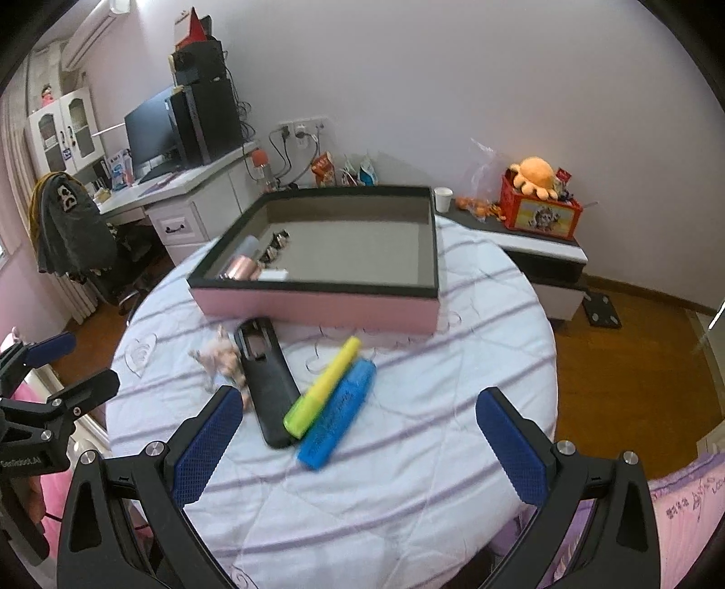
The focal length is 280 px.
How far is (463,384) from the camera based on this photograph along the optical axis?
224 mm

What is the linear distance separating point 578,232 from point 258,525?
1.578 m

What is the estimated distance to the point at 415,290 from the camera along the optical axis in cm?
23.5

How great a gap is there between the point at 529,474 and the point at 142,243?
1.699 meters

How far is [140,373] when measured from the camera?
257 millimetres

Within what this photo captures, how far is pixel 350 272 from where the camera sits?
0.341 meters

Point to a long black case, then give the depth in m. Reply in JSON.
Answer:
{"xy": [268, 394], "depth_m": 0.228}

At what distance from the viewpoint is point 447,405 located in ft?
0.700

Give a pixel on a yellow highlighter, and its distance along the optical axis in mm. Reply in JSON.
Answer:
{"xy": [324, 392], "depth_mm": 209}

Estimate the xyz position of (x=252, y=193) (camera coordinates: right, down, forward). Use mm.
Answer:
(-494, -549, 1172)

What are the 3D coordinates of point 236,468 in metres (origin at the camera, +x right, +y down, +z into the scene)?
(-0.100, 0.130, 0.187)

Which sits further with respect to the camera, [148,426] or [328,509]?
[148,426]

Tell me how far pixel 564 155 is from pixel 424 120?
0.638 m

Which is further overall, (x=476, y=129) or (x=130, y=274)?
(x=130, y=274)

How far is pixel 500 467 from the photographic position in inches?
6.59

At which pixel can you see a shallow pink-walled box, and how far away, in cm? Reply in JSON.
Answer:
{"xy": [316, 312], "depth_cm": 27.6}

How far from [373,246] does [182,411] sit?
31.0 cm

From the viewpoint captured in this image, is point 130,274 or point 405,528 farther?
point 130,274

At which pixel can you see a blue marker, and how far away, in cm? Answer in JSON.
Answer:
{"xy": [337, 418], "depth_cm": 20.5}

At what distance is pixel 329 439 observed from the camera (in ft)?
0.639

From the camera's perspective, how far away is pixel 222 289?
28.0cm
